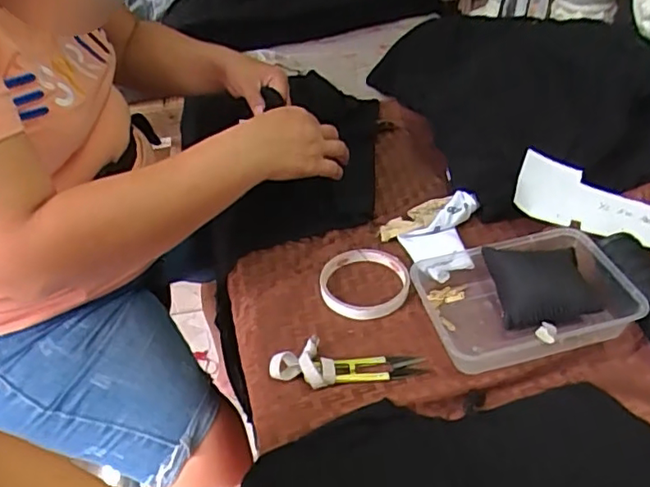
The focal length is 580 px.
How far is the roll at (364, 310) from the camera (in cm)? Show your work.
Edges: (318, 284), (410, 284)
Actual span: about 8.8 cm
Span in the image = 410 - 318 = 92 px
Depth = focal length * actual span / span in the image = 580 * 8.8 / 92 = 55.5 cm
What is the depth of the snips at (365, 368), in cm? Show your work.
Edges: (320, 372), (424, 369)
Actual span: about 8.6 cm
Span in the image = sqrt((424 - 320)^2 + (372 - 369)^2) = 104 px
Depth = focal length * actual span / span in the image = 580 * 8.6 / 104 = 48.0 cm
